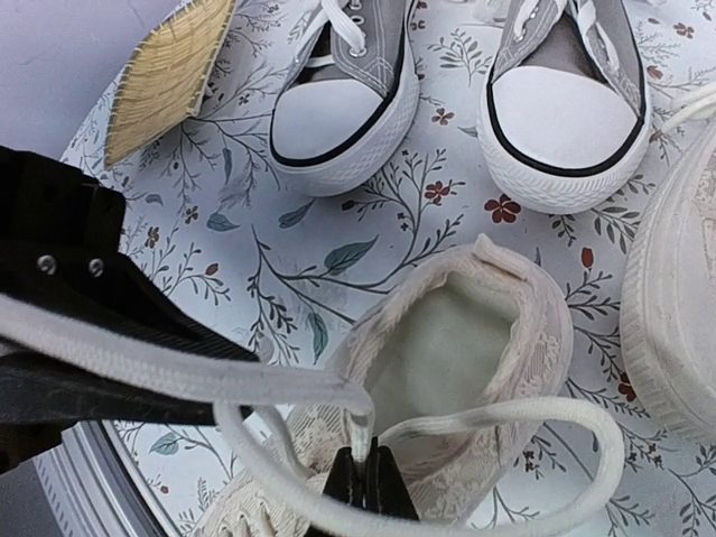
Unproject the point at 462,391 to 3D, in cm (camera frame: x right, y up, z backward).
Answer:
(2.9, -3.4, -10.0)

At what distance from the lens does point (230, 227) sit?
24.3cm

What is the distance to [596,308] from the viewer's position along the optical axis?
0.148 m

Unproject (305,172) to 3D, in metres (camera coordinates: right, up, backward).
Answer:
(-0.026, 0.047, -0.182)

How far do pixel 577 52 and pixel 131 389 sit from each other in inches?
8.03

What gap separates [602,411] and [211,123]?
0.320 m

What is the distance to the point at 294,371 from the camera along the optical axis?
0.079 m

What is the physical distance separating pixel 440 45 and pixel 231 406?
24.6 cm

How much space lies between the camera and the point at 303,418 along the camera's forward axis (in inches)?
4.68

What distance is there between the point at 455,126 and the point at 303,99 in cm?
8.6

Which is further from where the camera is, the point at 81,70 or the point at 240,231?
the point at 81,70

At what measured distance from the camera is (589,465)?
0.425 ft

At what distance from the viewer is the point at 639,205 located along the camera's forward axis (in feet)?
0.492

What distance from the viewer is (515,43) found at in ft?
0.490

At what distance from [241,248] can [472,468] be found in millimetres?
188

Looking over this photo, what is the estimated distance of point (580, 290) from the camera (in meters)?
0.153

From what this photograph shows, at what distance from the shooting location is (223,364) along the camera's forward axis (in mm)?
72

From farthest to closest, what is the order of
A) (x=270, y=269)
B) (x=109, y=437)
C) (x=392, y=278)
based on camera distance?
(x=109, y=437), (x=270, y=269), (x=392, y=278)

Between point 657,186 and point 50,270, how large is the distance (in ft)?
0.809

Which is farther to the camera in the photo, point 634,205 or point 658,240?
point 634,205

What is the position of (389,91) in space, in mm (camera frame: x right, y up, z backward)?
(16, 92, -184)

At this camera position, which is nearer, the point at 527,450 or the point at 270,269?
the point at 527,450

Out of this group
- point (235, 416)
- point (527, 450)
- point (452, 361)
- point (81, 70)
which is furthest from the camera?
point (81, 70)
